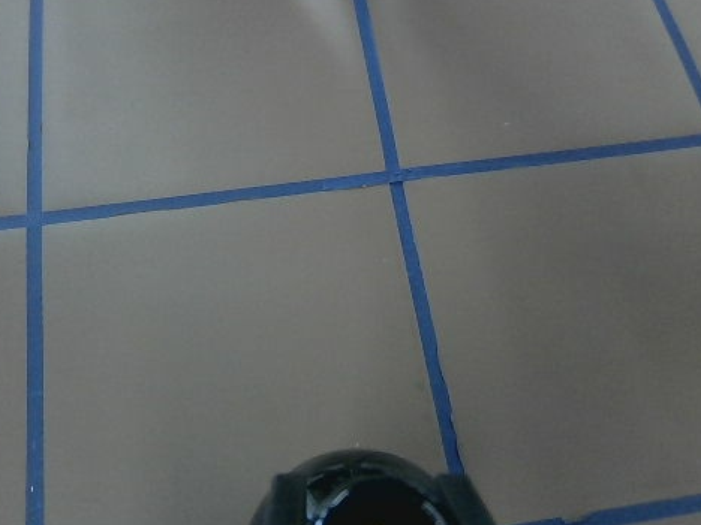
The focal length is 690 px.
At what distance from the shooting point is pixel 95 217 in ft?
1.495

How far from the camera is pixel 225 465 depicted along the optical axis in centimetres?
40.0

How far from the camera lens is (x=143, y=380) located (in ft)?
1.365

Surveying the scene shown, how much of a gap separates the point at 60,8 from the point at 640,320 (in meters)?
0.474

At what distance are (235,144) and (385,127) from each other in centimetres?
10.7

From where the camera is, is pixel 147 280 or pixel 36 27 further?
pixel 36 27

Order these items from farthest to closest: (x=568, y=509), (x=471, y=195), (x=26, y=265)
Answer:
(x=471, y=195) → (x=26, y=265) → (x=568, y=509)

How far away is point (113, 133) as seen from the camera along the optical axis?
1.579 ft

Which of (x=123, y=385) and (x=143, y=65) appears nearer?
(x=123, y=385)

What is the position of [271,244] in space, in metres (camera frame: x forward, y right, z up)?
(0.457, -0.052, 0.012)

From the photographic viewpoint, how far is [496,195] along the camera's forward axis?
0.484 meters

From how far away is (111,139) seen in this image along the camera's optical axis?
479 millimetres

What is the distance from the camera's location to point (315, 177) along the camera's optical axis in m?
0.479

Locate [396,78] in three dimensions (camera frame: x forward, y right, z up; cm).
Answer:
(51.6, 3.4, 13.7)

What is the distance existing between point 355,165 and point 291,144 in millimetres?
48

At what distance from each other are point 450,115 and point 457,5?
0.343ft

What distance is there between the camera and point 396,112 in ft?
1.654

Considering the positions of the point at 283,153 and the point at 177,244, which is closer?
the point at 177,244

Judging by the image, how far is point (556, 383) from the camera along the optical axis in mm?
434

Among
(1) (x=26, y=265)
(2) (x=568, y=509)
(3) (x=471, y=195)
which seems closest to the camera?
(2) (x=568, y=509)

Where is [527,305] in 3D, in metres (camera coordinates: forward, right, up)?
(0.453, 0.114, -0.028)

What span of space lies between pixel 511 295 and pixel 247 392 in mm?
180

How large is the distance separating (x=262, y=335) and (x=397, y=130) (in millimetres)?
179
